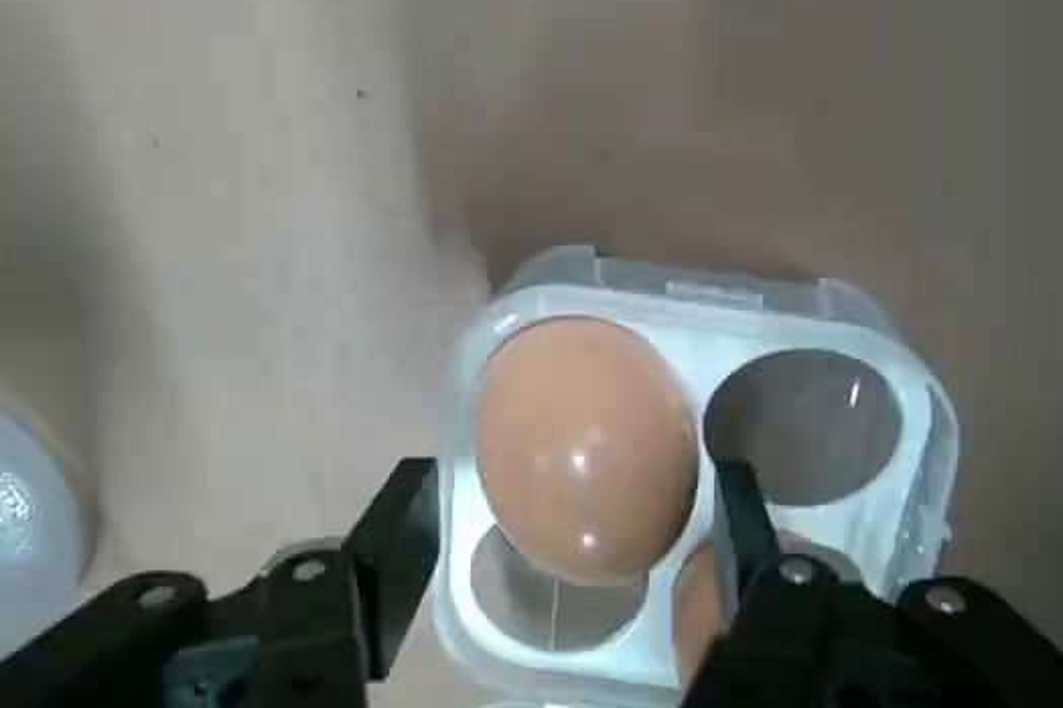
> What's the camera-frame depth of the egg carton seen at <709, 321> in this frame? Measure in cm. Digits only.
15.6
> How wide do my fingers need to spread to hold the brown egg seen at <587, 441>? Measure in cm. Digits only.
4.1
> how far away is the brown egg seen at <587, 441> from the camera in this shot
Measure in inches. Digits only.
5.5
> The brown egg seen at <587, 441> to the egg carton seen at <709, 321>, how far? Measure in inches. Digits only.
1.4
